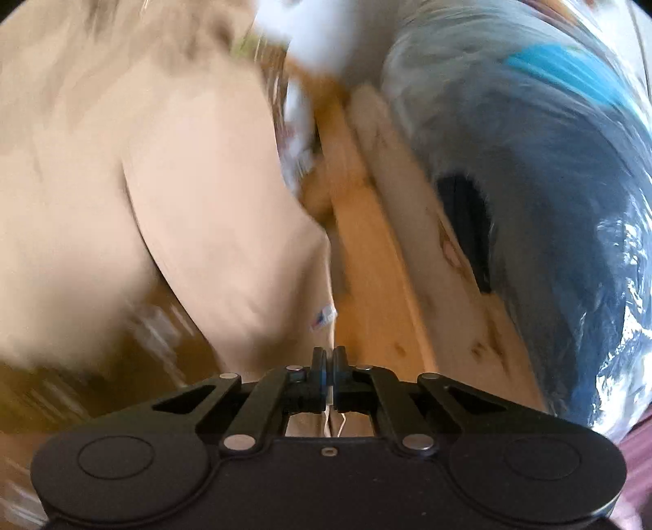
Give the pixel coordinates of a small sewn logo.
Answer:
[323, 318]

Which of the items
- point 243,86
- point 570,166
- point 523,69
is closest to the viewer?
point 570,166

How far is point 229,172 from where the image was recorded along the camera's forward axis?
31.4 centimetres

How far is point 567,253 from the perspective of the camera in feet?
0.528

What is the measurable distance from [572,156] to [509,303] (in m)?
0.122

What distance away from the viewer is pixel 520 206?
0.599ft

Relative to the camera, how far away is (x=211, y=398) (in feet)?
0.239

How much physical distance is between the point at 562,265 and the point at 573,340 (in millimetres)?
54

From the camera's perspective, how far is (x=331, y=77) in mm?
514

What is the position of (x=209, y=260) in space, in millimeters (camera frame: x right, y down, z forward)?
(-107, -18, 254)

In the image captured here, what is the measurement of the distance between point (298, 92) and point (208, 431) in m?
0.514

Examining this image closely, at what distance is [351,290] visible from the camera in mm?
284

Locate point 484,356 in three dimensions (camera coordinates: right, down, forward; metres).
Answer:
(0.115, 0.056, 0.201)

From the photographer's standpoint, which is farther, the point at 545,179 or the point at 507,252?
the point at 507,252

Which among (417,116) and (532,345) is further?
(417,116)

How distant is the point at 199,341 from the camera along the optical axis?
0.679 ft

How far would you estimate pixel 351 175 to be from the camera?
0.345m

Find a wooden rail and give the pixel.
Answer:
[383, 268]

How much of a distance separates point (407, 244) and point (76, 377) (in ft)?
0.950
